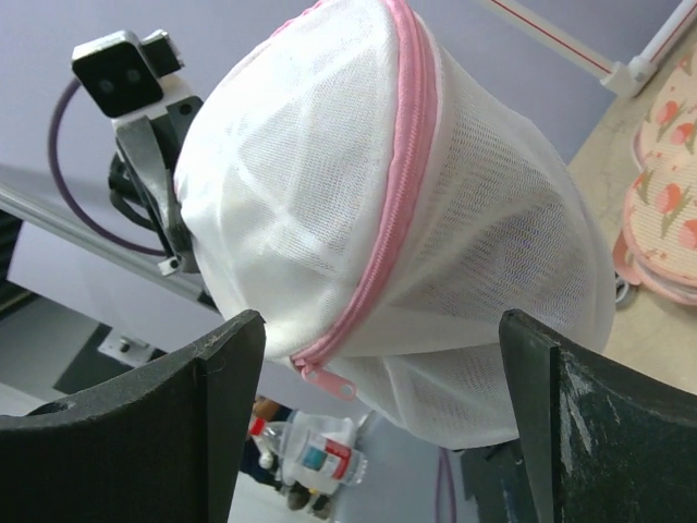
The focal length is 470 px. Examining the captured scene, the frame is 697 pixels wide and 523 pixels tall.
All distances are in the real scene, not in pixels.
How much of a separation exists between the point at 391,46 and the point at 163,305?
109.7 centimetres

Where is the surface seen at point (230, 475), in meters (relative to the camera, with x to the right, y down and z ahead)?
(-0.029, 0.053, 0.119)

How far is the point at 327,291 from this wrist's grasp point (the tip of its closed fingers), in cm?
1.9

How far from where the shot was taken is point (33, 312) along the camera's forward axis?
10.921 feet

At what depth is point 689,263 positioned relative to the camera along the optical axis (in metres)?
0.33

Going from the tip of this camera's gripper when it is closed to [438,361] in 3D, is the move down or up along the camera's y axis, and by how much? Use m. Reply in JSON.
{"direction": "down", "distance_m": 0.020}

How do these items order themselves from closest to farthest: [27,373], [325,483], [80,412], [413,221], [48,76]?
[80,412]
[413,221]
[48,76]
[325,483]
[27,373]

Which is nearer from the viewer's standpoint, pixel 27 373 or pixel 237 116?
pixel 237 116

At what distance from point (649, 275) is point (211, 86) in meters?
0.68

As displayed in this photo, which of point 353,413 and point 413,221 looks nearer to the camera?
point 413,221

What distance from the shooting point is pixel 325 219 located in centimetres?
14.8

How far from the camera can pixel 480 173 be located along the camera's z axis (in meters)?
0.14

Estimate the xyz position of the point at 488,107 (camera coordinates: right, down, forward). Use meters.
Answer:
(0.046, -0.051, 0.153)

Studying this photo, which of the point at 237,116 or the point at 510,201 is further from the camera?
the point at 237,116

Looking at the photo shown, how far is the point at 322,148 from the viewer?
0.487 feet

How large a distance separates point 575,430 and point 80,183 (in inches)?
38.47

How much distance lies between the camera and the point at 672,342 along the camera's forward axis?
35.4 cm

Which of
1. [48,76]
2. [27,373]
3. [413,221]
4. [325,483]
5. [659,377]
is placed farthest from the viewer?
[27,373]

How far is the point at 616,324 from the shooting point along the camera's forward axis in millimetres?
426

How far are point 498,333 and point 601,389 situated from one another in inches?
3.31

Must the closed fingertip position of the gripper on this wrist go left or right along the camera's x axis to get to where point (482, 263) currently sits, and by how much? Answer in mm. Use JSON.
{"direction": "right", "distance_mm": 34}

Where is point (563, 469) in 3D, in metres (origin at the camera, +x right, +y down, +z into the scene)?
(0.045, 0.043, 0.094)

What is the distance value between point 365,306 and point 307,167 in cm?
4.8

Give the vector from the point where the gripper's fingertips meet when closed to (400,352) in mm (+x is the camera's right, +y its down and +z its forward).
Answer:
(8, 15, 19)

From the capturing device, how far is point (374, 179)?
0.455 ft

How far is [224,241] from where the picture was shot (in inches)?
6.95
